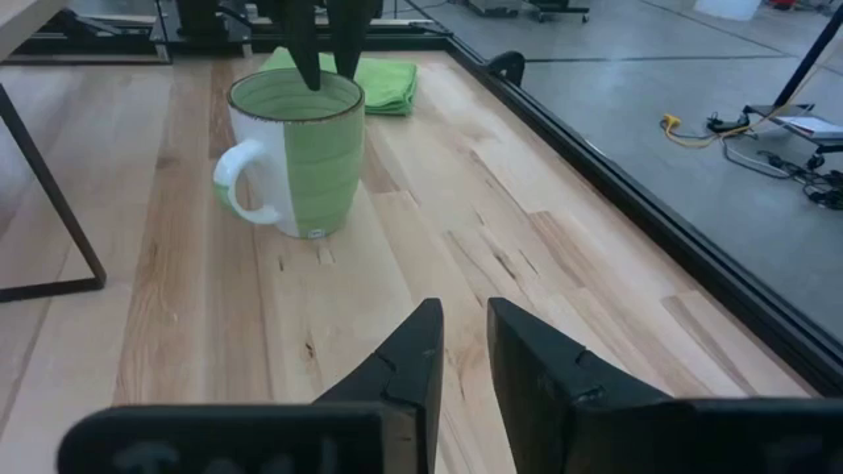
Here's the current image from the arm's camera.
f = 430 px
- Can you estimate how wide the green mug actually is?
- roughly 8.3 centimetres
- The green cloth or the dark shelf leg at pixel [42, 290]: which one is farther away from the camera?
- the green cloth
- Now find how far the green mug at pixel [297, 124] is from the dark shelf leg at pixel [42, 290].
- roughly 19.3 centimetres
